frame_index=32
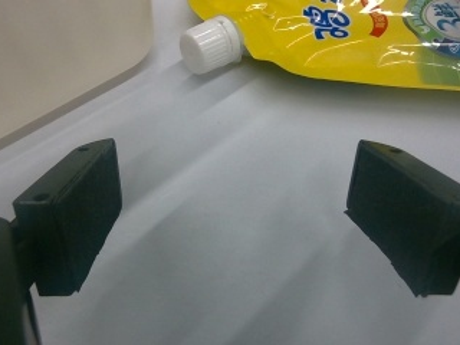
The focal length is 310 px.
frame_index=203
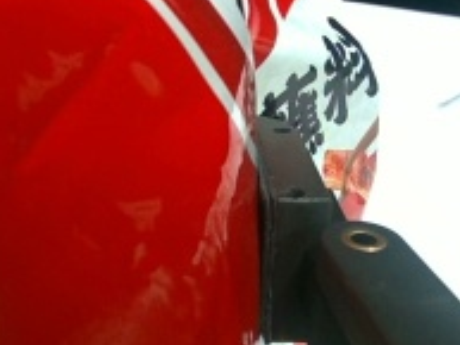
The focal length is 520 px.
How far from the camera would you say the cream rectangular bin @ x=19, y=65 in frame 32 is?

11.1 cm.

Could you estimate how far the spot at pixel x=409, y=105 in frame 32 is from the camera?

14.4 cm.

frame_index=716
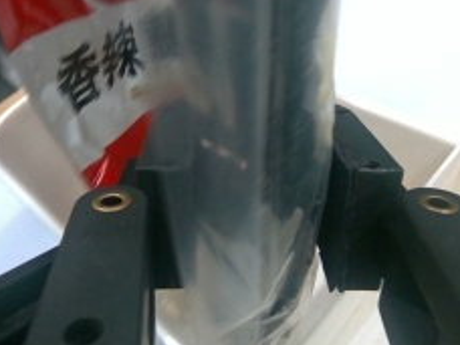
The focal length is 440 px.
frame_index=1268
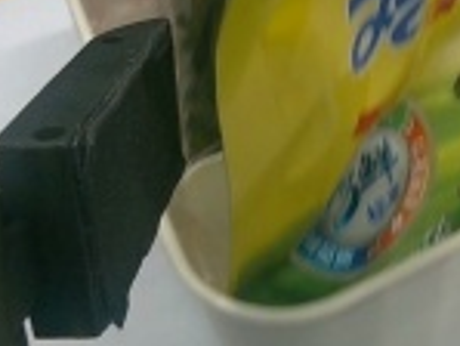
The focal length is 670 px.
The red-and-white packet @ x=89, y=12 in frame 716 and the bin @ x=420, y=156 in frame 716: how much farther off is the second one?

3.2 cm.

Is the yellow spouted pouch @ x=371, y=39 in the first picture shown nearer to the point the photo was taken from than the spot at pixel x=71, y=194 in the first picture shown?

No.

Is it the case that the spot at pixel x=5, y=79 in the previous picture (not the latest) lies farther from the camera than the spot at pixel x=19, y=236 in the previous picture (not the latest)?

Yes.

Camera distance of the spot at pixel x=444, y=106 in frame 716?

27.3 cm.

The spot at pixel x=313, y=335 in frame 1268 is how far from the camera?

14.7 cm.

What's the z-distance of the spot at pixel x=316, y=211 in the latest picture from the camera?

14.1 cm.

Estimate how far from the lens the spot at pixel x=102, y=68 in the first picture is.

13.8 cm.

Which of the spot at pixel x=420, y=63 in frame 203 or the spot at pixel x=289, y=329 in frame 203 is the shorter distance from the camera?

The spot at pixel x=289, y=329 in frame 203.

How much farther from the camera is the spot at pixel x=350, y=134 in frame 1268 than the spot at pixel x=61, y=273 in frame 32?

6.0 cm.

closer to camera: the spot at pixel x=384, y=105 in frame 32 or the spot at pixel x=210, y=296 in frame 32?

The spot at pixel x=210, y=296 in frame 32.

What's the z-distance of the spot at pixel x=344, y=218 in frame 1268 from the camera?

14.5 cm.

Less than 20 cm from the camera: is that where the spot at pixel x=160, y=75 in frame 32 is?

Yes.

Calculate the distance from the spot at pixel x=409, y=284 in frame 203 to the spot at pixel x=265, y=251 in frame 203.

2.6 cm.

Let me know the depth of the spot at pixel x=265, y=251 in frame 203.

8.8 cm.

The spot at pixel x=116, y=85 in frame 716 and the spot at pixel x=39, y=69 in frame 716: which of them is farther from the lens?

The spot at pixel x=116, y=85 in frame 716.

